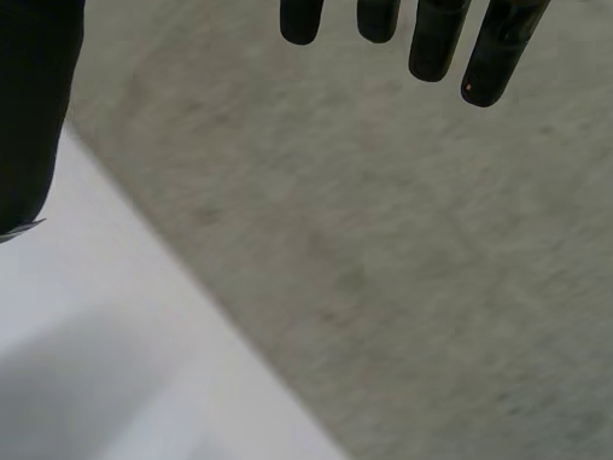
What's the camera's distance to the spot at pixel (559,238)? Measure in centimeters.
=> 56.0 cm.
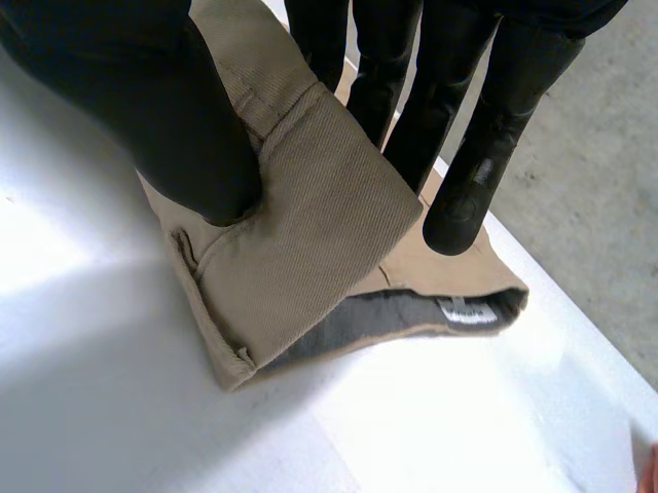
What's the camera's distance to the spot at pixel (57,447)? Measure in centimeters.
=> 11.4 cm.
